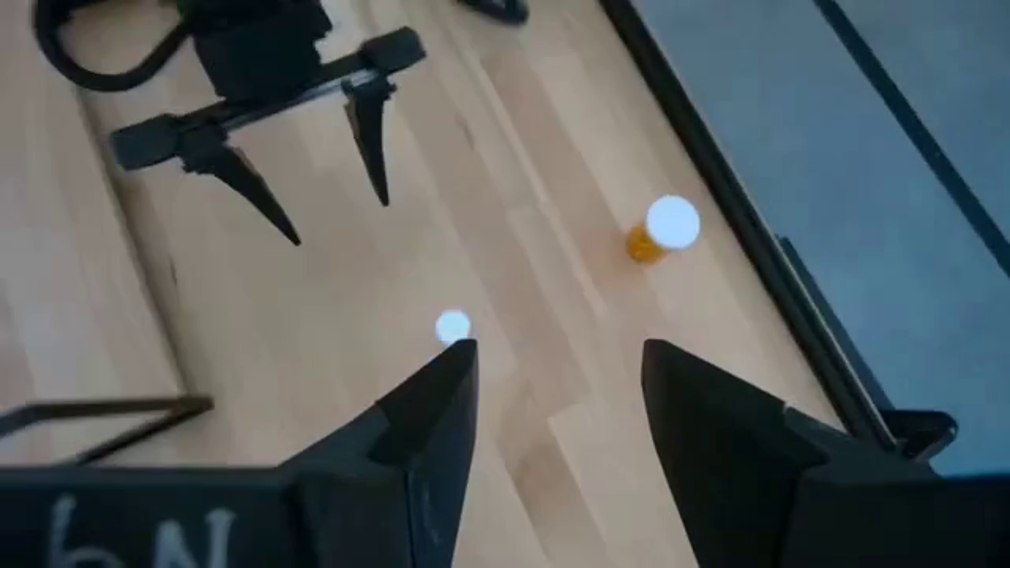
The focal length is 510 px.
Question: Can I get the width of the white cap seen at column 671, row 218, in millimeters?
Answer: The white cap seen at column 671, row 218 measures 45 mm across.

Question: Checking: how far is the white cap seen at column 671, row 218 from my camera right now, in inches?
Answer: Looking through the camera, the white cap seen at column 671, row 218 is about 16.5 in away.

